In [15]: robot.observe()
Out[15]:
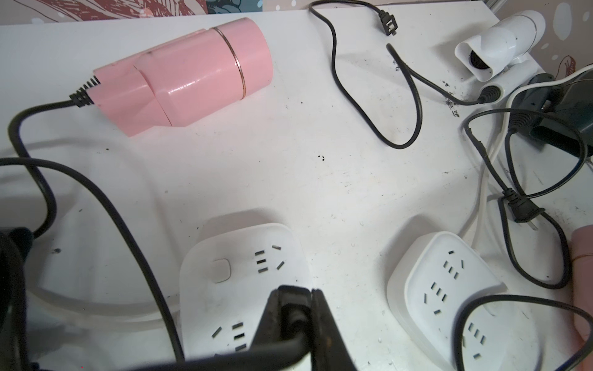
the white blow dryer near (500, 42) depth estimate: 31.1 cm
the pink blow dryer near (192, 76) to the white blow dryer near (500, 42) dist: 43.3 cm
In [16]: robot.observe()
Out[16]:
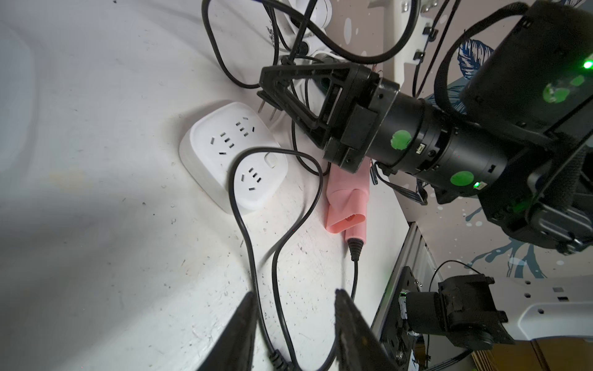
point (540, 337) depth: 26.3 cm
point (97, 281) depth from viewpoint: 13.3 cm
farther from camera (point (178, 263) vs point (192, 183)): point (192, 183)
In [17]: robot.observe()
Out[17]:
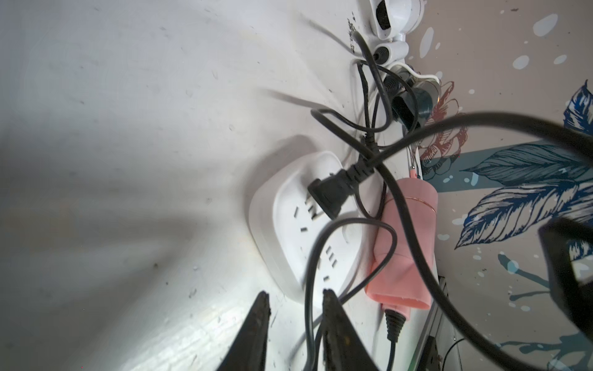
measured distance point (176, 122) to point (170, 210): 4.6 cm
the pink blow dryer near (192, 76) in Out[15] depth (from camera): 18.6 cm
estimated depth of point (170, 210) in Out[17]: 11.2 cm
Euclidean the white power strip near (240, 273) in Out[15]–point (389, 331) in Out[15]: 14.8 cm
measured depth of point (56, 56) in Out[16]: 15.3 cm
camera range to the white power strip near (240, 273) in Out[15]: 16.1 cm
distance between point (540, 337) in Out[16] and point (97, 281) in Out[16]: 47.4 cm
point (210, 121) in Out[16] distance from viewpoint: 19.6 cm
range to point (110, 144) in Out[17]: 9.6 cm
